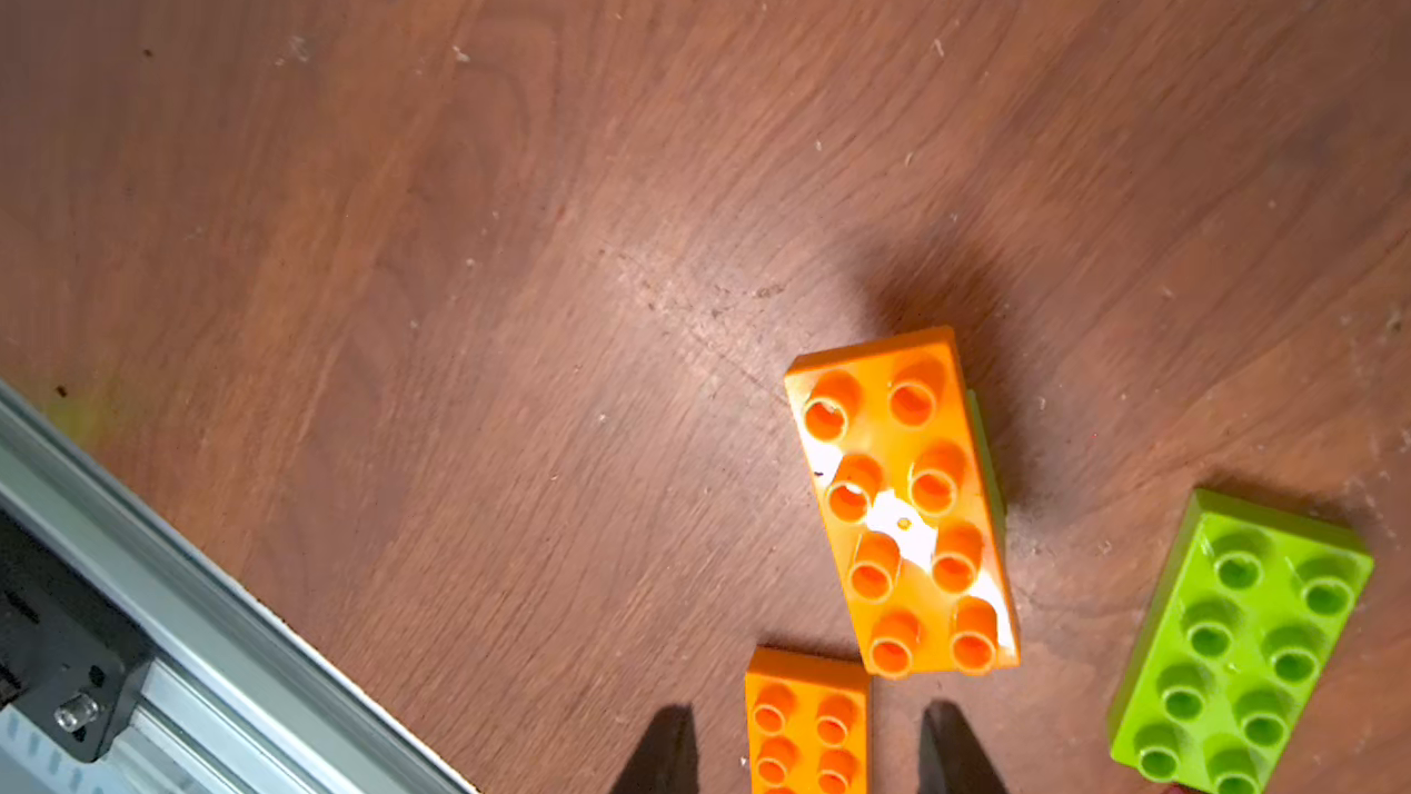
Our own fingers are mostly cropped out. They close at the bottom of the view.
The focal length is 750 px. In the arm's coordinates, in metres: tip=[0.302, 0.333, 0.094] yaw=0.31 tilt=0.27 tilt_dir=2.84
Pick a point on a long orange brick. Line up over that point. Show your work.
Long orange brick: at (902, 502)
Where the gripper would land: (879, 529)
Offset right in the picture ≈ 0.004 m
Offset up in the picture ≈ 0.005 m
Picture right, in the arm's axes = (cos(yaw), sin(yaw)) = (cos(0.31), sin(0.31)) = (0.952, 0.305)
Picture up, in the arm's axes = (-sin(yaw), cos(yaw)) = (-0.305, 0.952)
Move = offset right · picture right + offset up · picture up = 0.004 · (0.952, 0.305) + 0.005 · (-0.305, 0.952) = (0.002, 0.006) m
Goal = tip + move = (0.302, 0.333) + (0.002, 0.006) = (0.304, 0.339) m
Length of the move = √(0.002² + 0.006²) = 0.006 m
Lined up to begin with (within 0.02 m)? 0.006 < 0.02, so yes
